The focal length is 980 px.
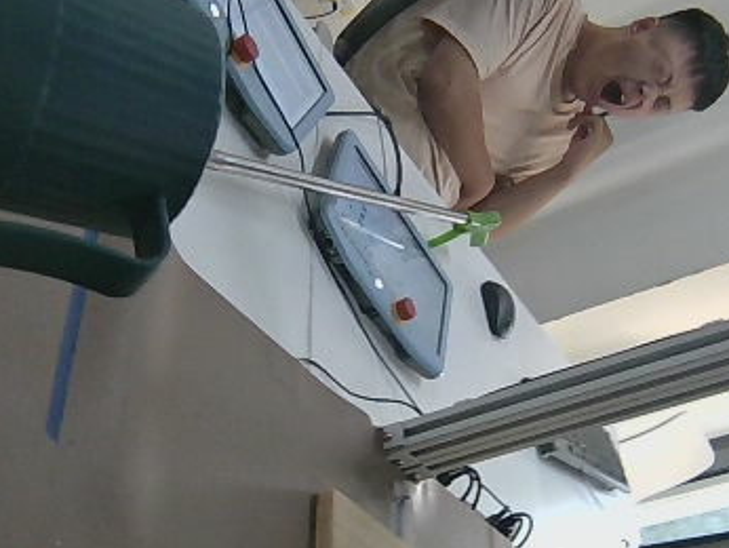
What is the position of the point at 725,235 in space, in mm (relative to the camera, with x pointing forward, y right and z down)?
(2727, 993, -105)

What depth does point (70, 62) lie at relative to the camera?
26.7 cm

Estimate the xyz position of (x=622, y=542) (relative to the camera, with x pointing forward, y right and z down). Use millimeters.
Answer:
(1886, 504, 524)

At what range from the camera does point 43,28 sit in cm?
26.3

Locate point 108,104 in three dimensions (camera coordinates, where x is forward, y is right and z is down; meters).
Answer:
(0.274, -0.071, -0.046)

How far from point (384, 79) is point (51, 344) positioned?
1270 millimetres

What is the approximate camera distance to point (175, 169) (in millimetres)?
290

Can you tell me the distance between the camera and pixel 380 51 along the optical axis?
1.80 meters

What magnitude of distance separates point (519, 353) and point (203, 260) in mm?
931

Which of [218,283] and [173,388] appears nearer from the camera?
[173,388]

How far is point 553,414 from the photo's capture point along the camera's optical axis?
84.2cm

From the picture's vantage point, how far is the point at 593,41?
1746 mm

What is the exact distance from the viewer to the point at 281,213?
1136 millimetres

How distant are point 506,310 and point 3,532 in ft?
4.27

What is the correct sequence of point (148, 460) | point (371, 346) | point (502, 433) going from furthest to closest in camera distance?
point (371, 346) > point (502, 433) > point (148, 460)

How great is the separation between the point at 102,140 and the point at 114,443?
35.6 centimetres

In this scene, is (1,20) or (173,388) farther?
(173,388)

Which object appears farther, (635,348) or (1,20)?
(635,348)

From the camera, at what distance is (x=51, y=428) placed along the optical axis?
55.2 centimetres

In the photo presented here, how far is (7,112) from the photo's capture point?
26.2 cm

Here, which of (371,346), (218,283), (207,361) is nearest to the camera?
(207,361)

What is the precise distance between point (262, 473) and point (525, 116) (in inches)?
46.47

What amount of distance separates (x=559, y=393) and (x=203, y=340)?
12.32 inches
